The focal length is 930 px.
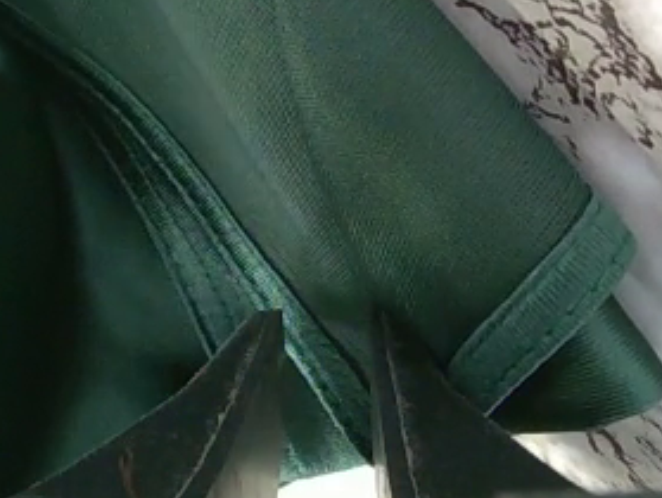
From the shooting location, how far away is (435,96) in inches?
4.43

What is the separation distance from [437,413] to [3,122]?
0.08 metres

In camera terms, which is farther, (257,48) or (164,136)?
(164,136)

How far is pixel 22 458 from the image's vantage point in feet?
0.48

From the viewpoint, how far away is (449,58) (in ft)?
0.37

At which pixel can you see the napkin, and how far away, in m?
(309, 65), 0.117 m

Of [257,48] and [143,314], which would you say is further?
[143,314]

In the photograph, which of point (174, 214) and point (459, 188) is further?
point (174, 214)

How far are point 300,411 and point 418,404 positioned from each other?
0.06 meters

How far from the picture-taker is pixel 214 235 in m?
0.15

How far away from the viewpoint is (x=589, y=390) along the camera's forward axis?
0.12 meters

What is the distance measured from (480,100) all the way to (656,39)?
0.074 ft

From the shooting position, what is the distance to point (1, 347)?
0.14m

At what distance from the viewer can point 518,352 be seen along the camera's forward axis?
4.72 inches

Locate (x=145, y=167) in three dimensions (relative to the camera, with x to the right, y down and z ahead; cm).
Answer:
(-3.0, -1.3, 15.0)

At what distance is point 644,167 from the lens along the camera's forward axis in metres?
0.11

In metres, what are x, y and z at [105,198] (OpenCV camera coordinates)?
(-0.037, -0.009, 0.156)
